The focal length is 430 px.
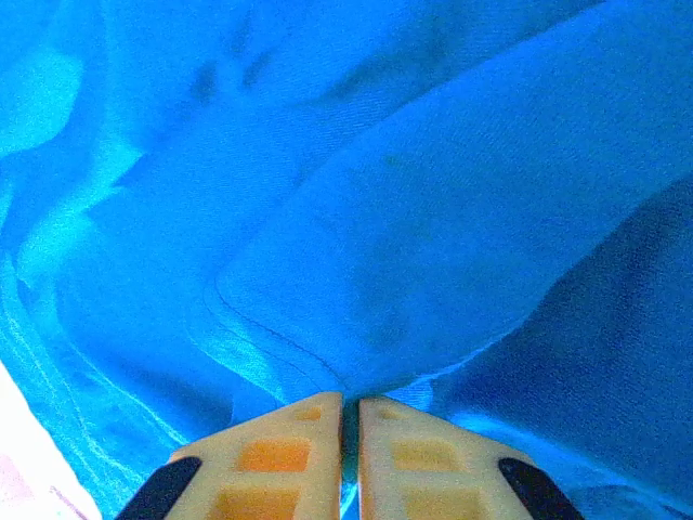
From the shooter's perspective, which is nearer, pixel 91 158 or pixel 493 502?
pixel 493 502

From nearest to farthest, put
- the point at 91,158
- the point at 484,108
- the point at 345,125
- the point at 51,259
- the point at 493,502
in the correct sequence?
1. the point at 493,502
2. the point at 484,108
3. the point at 345,125
4. the point at 91,158
5. the point at 51,259

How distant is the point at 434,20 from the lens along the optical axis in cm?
7.9

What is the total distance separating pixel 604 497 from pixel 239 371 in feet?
0.322

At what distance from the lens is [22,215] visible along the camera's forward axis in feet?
0.648

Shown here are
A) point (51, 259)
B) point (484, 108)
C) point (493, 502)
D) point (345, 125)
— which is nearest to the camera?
point (493, 502)

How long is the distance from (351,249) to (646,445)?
71 millimetres

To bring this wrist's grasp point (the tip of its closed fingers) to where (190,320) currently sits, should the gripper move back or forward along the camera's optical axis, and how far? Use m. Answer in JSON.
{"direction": "forward", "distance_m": 0.065}

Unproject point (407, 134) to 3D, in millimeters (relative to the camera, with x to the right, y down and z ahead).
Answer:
(13, -25, 84)

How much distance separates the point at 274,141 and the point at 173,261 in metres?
0.070

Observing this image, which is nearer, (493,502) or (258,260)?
(493,502)

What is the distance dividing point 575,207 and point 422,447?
0.051 metres

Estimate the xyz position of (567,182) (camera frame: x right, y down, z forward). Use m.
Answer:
(0.040, -0.014, 0.076)

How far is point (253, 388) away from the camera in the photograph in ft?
0.508

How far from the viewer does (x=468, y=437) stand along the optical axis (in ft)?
0.233

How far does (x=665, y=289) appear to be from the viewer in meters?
0.074

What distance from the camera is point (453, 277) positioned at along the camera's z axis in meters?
0.091

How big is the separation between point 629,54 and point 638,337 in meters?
0.050

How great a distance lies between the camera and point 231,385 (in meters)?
0.163

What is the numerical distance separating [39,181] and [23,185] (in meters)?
0.018

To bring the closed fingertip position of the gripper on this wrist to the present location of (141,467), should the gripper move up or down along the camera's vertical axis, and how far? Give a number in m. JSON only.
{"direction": "down", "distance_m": 0.090}

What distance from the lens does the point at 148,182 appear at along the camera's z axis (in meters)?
0.143

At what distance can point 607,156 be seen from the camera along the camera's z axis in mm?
72

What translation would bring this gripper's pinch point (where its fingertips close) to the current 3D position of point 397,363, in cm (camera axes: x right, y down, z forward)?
(1.1, -0.9, 0.6)

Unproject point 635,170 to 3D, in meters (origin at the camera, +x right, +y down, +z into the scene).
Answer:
(0.049, -0.015, 0.071)

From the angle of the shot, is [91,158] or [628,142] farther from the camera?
[91,158]

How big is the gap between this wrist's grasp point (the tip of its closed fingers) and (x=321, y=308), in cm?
2.6
